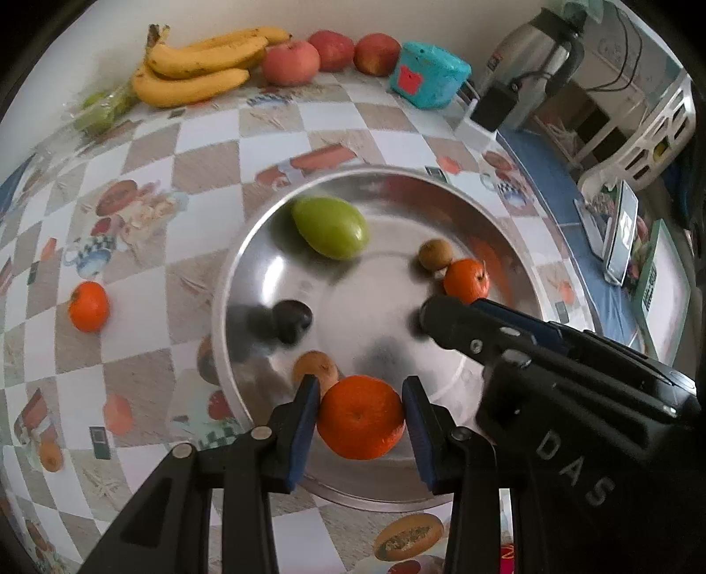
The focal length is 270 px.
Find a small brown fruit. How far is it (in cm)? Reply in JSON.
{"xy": [435, 256], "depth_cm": 18.8}
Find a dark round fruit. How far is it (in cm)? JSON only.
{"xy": [292, 315], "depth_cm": 15.5}
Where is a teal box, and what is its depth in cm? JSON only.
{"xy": [432, 82], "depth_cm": 24.4}
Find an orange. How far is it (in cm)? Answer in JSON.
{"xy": [361, 415], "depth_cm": 10.7}
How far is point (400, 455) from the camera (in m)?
0.16
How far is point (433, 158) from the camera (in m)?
0.25
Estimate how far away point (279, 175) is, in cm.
20.3
